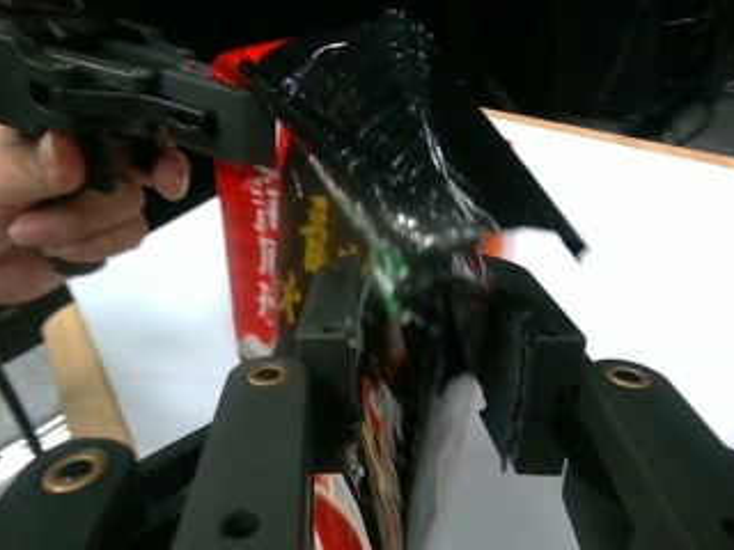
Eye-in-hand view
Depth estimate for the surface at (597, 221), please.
408 mm
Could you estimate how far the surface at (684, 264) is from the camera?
348 mm
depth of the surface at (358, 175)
103 mm
